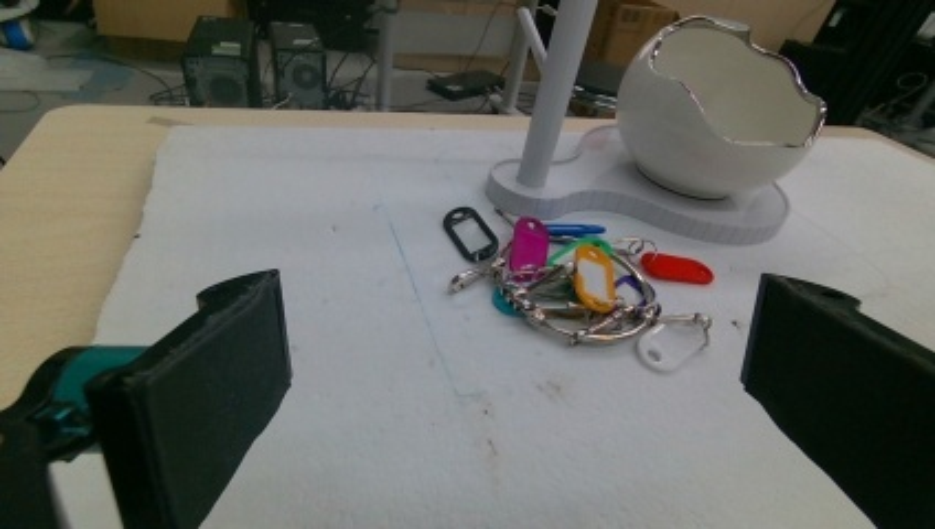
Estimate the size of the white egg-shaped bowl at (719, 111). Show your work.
Physical size: about 12.7 cm
Edge pixels: (637, 54), (785, 173)
Apparent size = sqrt((785 - 637)^2 + (173 - 54)^2) = 190 px
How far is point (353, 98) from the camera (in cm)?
199.8
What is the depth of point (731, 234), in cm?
33.3
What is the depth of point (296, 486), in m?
0.164
